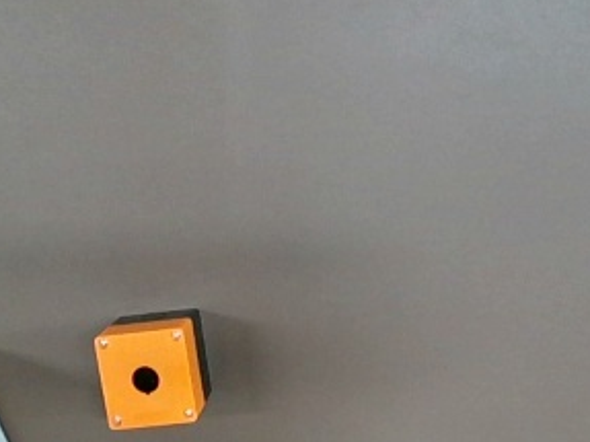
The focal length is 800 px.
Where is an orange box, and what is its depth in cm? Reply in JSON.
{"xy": [146, 352], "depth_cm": 62.8}
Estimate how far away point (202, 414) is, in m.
0.700
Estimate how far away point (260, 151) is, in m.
0.662
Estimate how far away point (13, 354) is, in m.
0.699
